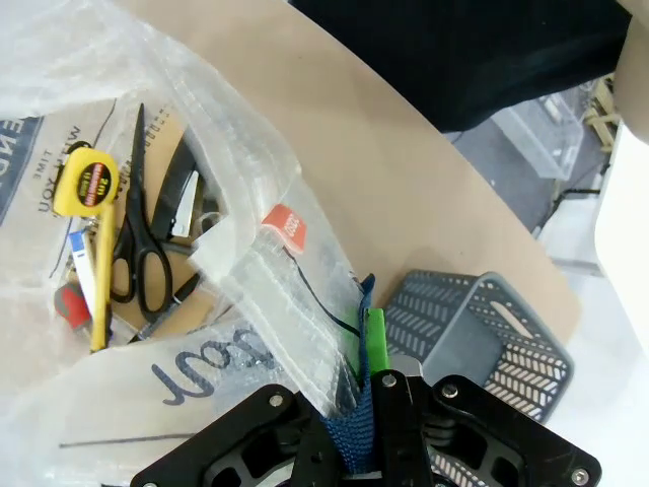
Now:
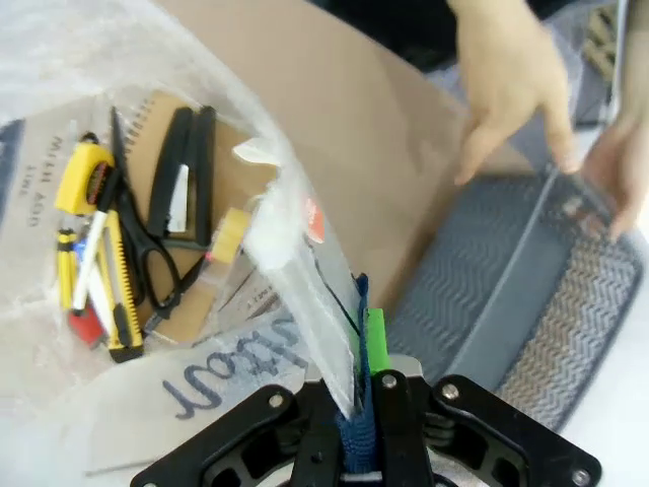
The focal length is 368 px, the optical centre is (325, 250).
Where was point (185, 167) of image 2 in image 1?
[194, 174]
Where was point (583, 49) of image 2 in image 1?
[585, 116]
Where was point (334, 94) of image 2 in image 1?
[346, 130]
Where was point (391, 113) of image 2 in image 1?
[397, 156]
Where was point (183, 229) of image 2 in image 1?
[186, 235]
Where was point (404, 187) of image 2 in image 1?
[399, 228]
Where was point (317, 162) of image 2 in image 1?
[321, 193]
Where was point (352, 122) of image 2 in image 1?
[359, 159]
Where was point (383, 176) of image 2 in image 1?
[381, 215]
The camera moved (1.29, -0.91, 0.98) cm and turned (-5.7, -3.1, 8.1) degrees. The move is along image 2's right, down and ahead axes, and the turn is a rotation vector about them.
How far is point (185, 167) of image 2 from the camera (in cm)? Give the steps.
In image 1: (194, 174)
Lens distortion: too large to triangulate
Depth by eye ≈ 29.6 cm
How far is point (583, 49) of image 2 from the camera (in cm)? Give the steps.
In image 1: (585, 116)
Lens distortion: too large to triangulate
Depth by eye ≈ 148.2 cm
